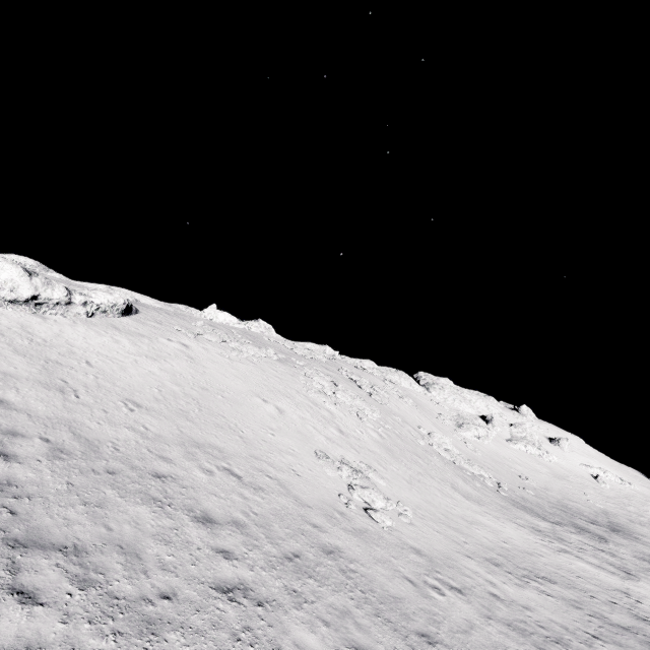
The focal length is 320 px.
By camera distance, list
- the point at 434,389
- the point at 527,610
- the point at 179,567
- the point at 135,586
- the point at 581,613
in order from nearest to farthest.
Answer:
the point at 135,586 → the point at 179,567 → the point at 527,610 → the point at 581,613 → the point at 434,389

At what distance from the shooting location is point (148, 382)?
16.5m

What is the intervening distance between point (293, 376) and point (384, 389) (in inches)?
770

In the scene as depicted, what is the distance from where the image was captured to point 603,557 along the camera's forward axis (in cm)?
2314

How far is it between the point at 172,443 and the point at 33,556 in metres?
6.37

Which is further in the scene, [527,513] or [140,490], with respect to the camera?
[527,513]

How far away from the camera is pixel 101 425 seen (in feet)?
37.2

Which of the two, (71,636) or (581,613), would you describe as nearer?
(71,636)

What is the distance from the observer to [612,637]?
12.7 m

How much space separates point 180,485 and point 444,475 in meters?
20.7

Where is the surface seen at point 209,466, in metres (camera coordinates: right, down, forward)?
(-4.26, 5.23, 12.00)

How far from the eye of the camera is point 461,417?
2315 inches

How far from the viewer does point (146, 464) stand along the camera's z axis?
10375 millimetres

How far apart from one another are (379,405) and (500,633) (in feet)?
75.1

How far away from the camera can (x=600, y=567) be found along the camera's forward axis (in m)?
20.5

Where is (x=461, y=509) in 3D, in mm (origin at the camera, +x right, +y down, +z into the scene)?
(8570, 11565, 20391)

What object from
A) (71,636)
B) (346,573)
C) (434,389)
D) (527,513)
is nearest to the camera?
(71,636)

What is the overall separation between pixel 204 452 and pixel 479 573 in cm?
1252

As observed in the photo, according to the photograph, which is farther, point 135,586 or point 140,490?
point 140,490

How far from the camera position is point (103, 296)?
22.3 meters

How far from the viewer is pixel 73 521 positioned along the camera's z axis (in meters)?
7.18

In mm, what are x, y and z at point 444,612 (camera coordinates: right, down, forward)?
(3703, 8936, 10086)

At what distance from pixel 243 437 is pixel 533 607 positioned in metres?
13.6
